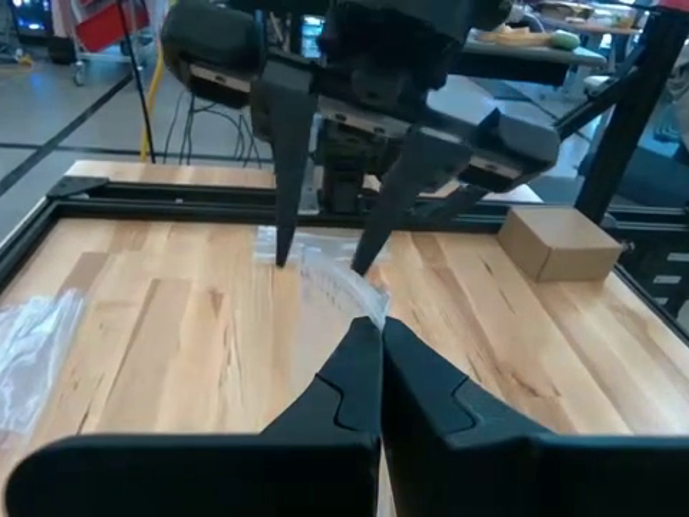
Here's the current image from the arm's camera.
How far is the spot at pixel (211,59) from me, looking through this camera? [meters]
~0.200m
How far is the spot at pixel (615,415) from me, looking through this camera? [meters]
~0.417m
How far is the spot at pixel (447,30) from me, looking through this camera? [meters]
~0.178m
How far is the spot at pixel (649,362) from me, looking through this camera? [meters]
~0.481m
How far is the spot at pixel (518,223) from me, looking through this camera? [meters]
~0.619m
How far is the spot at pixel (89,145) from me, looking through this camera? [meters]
~2.665m
